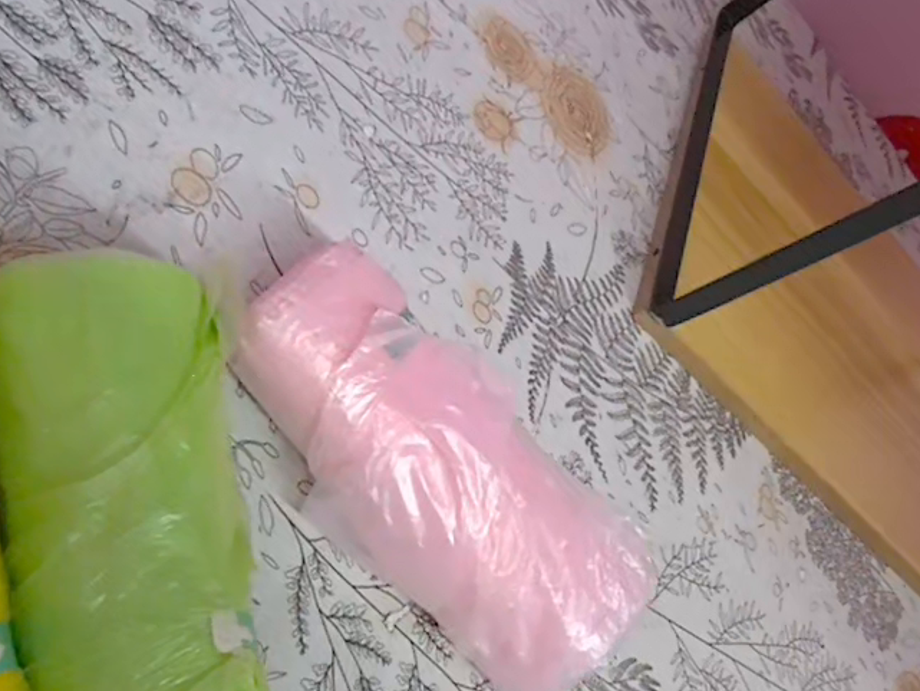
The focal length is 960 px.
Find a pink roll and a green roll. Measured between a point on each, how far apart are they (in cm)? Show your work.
Pink roll: pixel (495, 542), depth ≈ 29.3 cm
Green roll: pixel (94, 326), depth ≈ 23.3 cm
Offset in the image plane ≈ 11.0 cm
Depth offset = 29.3 − 23.3 = 6.0 cm
Distance = √(offset in the image plane² + depth offset²) = √(11.0² + 6.0²) = 12.5 cm
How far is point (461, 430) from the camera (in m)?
0.29
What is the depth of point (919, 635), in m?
0.53
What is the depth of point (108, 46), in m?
0.30
